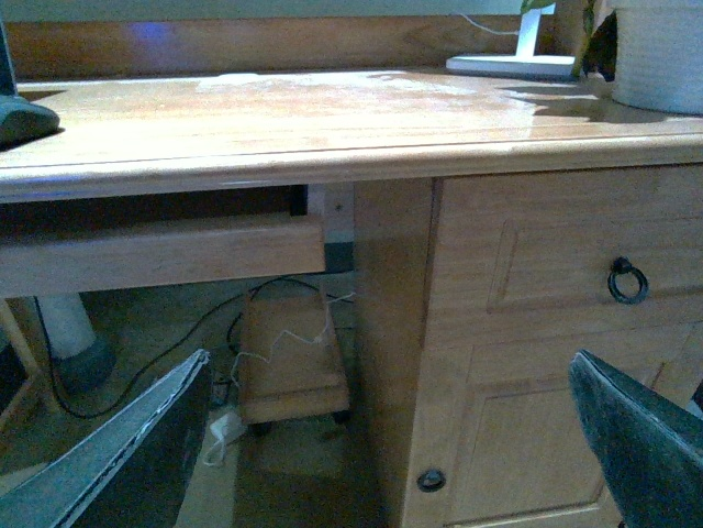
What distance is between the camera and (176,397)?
0.269 feet

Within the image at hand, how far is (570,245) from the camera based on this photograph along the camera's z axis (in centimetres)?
42.5

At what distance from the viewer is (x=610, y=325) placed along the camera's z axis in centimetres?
49.5

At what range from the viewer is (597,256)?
17.22 inches

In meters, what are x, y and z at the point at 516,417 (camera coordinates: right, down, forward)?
(0.216, 0.193, 0.569)

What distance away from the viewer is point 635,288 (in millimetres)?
463

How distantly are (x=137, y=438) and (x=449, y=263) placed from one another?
369 millimetres

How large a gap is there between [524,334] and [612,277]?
0.106m

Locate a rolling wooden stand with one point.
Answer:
(289, 362)

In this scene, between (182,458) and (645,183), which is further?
(645,183)

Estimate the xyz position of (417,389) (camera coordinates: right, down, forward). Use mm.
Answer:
(78, 141, 513)

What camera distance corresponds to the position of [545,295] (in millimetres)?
455

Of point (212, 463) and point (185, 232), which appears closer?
point (185, 232)

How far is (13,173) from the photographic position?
30.6 cm

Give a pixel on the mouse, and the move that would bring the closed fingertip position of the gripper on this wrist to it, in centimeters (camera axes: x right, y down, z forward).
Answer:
(22, 118), offset (-27.9, -14.7, 25.7)

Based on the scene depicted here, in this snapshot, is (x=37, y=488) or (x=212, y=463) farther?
(x=212, y=463)

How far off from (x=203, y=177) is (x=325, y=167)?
90 millimetres

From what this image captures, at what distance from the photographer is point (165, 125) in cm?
41.7

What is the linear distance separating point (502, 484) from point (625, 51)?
0.600 meters
